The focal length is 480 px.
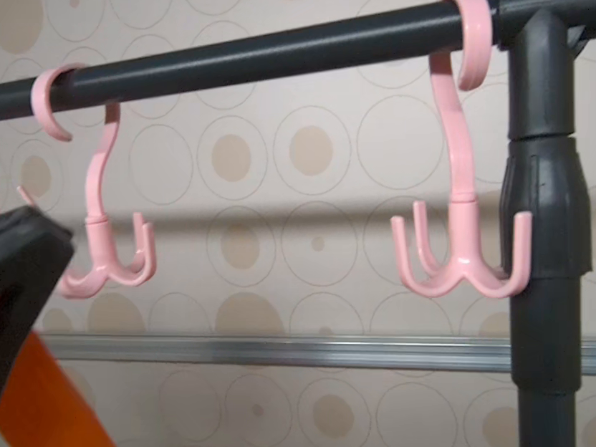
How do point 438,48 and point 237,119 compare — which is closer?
point 438,48

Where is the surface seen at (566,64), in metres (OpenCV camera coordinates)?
(0.095, -0.052, 0.161)

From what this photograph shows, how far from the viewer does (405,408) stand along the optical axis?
609mm

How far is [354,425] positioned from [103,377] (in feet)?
1.318

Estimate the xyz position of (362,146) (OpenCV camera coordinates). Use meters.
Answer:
(0.081, -0.088, 0.579)

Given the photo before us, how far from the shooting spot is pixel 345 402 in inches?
25.11

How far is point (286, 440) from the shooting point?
67.8cm

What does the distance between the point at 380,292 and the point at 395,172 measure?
0.141 meters

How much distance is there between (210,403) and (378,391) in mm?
252

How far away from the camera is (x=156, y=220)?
0.698 meters

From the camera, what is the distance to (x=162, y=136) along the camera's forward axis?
67.6cm

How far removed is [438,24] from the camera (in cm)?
18.7

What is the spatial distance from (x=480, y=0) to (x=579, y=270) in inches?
3.88

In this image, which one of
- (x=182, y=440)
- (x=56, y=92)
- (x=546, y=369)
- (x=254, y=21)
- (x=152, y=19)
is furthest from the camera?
(x=182, y=440)

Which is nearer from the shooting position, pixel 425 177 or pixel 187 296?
pixel 425 177

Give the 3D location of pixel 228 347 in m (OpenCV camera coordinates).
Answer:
(-0.089, 0.155, 0.655)

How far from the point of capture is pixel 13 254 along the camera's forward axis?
0.420 feet

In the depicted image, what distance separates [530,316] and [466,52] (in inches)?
3.75

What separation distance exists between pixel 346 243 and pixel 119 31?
0.411 meters

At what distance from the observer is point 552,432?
18.0cm

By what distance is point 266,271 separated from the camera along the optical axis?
0.649m

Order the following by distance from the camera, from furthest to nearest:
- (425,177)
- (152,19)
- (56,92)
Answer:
(152,19), (425,177), (56,92)

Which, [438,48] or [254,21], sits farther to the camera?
[254,21]
